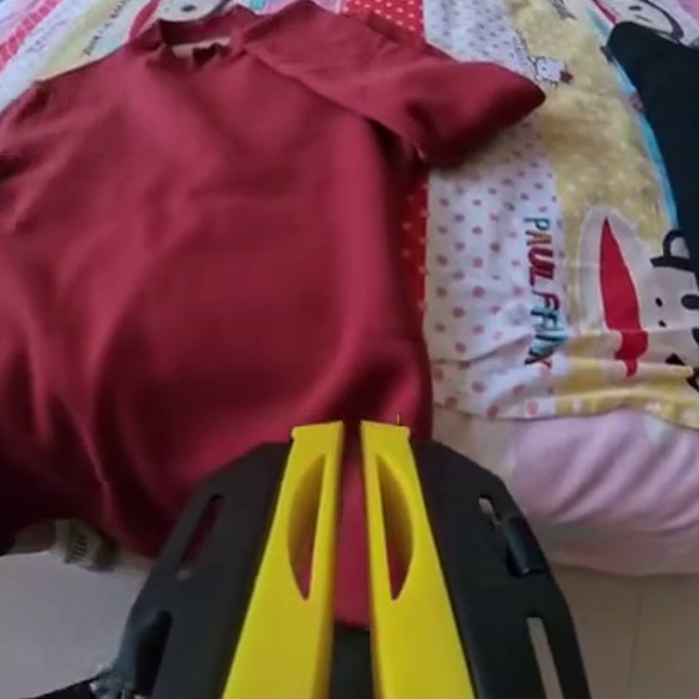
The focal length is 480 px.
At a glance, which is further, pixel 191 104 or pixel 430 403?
pixel 191 104

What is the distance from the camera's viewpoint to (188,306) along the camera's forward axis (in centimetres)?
28.6

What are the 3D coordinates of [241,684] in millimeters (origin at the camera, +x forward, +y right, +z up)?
(55, -15, -46)

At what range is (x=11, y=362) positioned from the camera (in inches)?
11.29

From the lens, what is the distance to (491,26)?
0.447 metres

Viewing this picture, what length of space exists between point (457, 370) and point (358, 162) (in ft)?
0.550

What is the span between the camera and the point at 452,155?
0.351 metres

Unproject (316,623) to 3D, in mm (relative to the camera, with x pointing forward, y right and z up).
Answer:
(65, -5, -41)

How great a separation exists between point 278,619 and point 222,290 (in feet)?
0.814

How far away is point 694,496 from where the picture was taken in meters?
0.237

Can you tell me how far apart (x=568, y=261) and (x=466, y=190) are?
3.52 inches

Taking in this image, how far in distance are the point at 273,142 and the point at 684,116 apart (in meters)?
0.324

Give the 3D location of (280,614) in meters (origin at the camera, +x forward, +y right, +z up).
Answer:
(0.066, -0.011, -0.041)

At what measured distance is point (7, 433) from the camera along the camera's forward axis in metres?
0.289

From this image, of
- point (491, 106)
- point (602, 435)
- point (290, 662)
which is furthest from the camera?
point (491, 106)

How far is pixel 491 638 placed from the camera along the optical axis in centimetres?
6.2

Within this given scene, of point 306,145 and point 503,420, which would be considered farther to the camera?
point 306,145

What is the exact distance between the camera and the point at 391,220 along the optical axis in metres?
0.310

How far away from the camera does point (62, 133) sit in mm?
390

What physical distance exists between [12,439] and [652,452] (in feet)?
1.383

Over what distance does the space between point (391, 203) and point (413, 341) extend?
0.109 m

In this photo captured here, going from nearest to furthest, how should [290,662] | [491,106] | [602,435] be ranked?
1. [290,662]
2. [602,435]
3. [491,106]

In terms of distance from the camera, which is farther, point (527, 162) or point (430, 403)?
point (527, 162)
